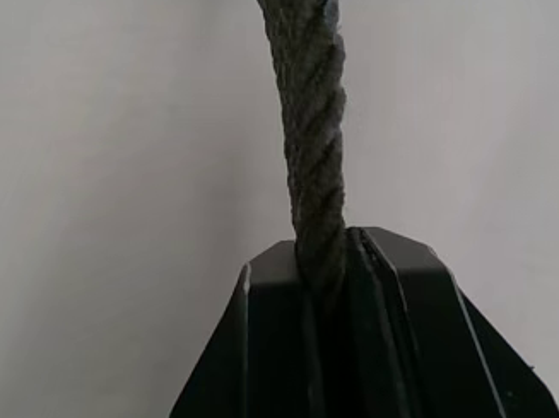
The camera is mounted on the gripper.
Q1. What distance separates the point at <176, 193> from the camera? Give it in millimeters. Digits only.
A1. 166

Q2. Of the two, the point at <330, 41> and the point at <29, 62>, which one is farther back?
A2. point at <29, 62>

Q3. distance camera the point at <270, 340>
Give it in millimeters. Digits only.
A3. 66

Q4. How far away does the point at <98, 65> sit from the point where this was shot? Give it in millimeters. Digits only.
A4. 179

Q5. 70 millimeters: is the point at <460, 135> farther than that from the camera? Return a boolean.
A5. True

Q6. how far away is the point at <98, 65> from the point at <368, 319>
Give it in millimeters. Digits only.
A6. 135

